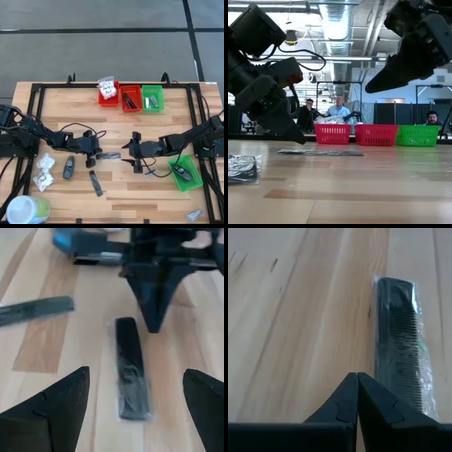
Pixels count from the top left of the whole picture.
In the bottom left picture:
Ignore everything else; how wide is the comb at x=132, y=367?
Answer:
around 2.8 cm
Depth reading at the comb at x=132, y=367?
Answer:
around 22.0 cm
